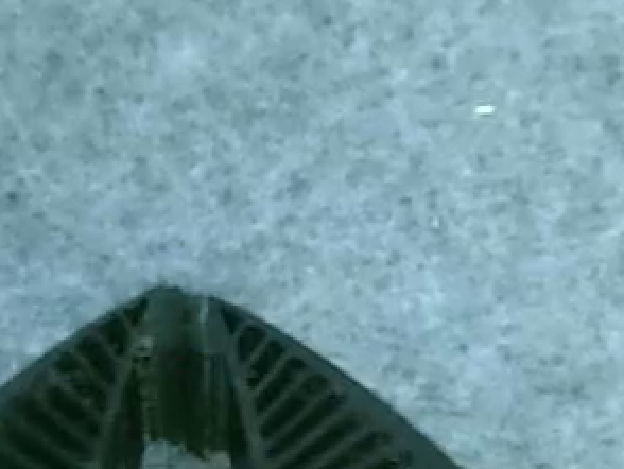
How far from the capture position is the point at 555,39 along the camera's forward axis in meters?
0.11

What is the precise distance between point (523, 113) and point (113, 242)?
52 millimetres

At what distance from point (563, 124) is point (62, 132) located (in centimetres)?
6.0

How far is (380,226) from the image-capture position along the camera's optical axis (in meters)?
0.12

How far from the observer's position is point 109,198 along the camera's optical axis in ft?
0.38

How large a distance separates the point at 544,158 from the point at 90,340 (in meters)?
0.06

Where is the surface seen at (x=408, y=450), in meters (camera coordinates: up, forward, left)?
(-0.021, 0.098, -0.009)

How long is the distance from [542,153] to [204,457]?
0.181ft

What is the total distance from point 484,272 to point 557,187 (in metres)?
0.01

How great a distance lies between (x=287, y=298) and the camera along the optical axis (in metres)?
0.12

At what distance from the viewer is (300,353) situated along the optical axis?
0.11 metres

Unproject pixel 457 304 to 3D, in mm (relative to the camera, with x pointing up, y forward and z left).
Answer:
(-9, 121, -18)

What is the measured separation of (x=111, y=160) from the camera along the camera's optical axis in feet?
0.37

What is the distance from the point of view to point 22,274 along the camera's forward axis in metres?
0.12

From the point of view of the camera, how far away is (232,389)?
107mm

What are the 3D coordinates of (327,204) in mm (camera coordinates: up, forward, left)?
(4, 117, -2)

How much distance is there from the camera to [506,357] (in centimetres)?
12.4
